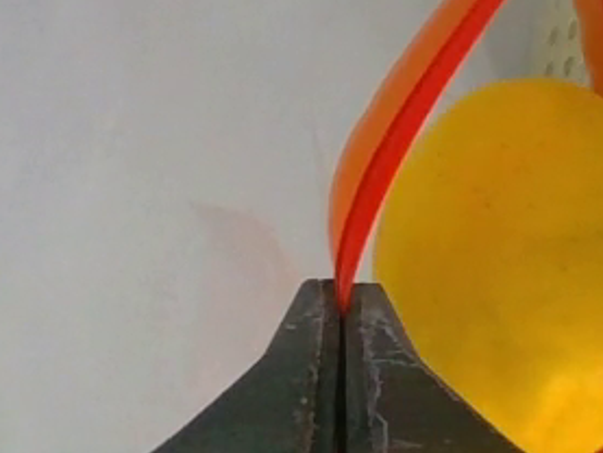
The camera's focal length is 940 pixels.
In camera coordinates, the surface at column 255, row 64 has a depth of 37 centimetres.
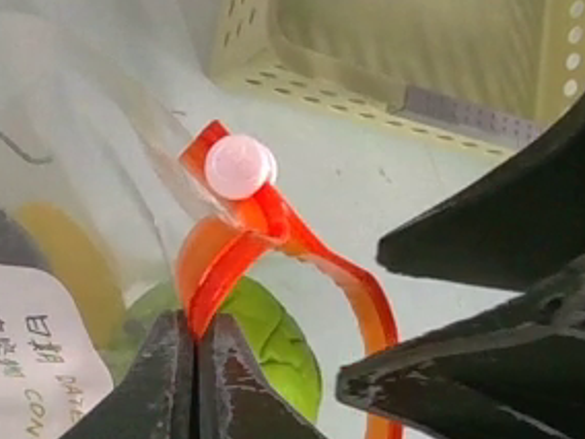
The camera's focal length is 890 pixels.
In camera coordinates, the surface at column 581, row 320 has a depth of 22 centimetres.
